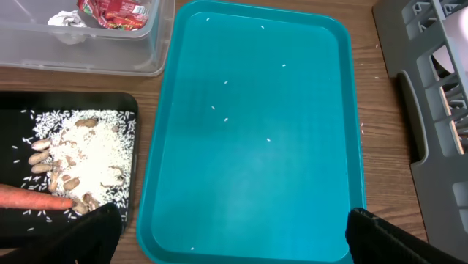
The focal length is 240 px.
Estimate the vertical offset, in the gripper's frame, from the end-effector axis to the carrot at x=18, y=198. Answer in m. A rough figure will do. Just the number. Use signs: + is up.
-0.12
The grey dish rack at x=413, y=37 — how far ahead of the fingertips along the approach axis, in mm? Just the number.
332
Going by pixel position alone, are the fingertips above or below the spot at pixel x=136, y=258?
above
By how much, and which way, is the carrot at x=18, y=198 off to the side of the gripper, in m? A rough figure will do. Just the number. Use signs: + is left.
+0.26
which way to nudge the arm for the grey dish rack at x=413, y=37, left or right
right
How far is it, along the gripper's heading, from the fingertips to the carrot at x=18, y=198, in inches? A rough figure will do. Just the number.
6
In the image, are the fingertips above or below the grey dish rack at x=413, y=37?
below
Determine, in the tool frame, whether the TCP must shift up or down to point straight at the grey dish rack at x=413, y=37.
up
